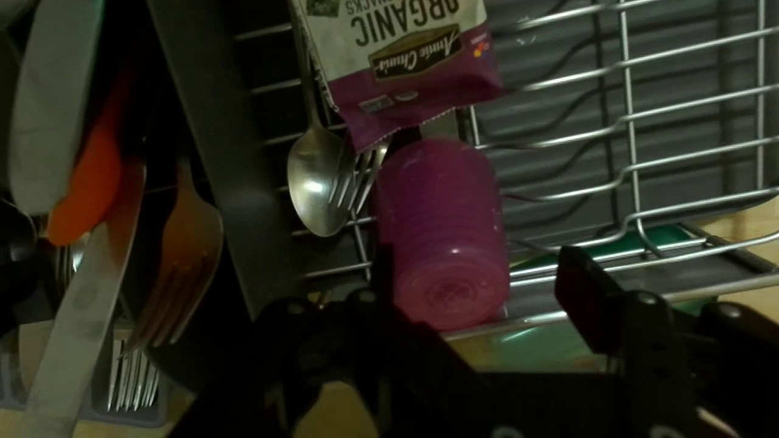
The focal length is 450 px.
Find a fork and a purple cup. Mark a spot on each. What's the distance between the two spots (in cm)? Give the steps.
Fork: pixel (193, 235), depth ≈ 17.3 cm
Purple cup: pixel (436, 198), depth ≈ 21.7 cm
Gap in the image plane ≈ 10.0 cm
Depth gap = 21.7 - 17.3 = 4.4 cm
Straight-line distance = √(gap in the image plane² + depth gap²) = √(10.0² + 4.4²) = 10.9 cm
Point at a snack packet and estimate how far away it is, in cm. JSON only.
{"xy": [401, 50], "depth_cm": 21.1}
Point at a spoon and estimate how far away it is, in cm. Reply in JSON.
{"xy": [320, 162], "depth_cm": 26.7}
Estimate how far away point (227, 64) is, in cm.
23.9
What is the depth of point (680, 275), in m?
0.240
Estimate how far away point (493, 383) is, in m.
0.092
